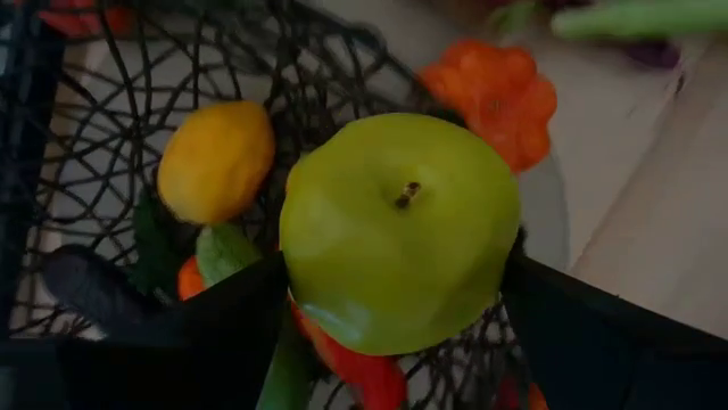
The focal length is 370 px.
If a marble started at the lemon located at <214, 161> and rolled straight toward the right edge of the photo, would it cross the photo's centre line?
yes
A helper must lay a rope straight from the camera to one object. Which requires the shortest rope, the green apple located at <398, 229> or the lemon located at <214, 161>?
the green apple
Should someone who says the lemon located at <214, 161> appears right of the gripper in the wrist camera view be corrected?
yes
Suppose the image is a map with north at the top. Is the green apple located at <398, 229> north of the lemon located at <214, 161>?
no
